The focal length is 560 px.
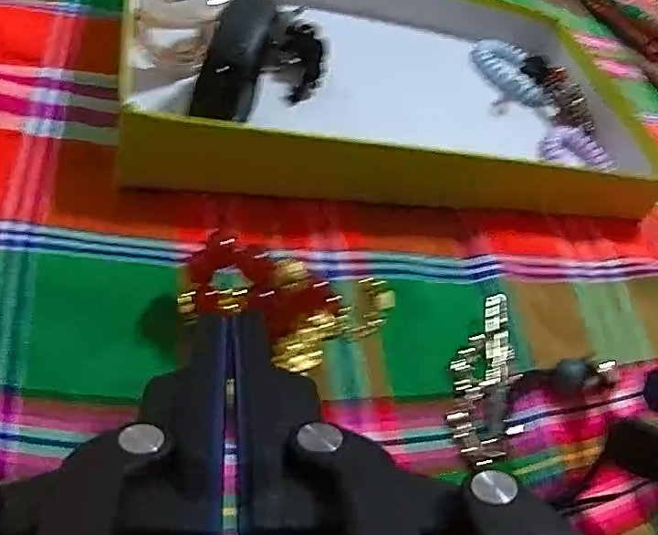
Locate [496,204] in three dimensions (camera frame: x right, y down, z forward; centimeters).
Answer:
(7.2, -2.4, 23.0)

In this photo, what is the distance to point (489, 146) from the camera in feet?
0.87

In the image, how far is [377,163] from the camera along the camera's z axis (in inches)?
7.50

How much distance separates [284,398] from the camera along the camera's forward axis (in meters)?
0.10

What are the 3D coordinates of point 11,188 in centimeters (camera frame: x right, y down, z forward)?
(-10.1, -2.3, 15.8)

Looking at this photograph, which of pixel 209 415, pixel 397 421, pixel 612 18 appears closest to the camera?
pixel 209 415

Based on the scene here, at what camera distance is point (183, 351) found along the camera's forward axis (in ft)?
0.51

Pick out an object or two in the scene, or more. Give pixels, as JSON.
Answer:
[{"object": "red bracelet", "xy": [235, 275]}]

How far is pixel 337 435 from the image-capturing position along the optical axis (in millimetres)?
86

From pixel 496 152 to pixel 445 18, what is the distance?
108 mm

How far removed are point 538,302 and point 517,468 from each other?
72mm

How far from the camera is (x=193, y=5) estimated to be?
19.7 cm

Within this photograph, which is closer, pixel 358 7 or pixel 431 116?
pixel 431 116

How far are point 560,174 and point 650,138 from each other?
108mm

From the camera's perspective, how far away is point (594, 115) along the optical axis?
31.3cm

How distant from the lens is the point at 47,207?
0.527 feet

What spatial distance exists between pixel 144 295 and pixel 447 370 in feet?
0.33

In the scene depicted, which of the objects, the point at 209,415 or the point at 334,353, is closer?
the point at 209,415
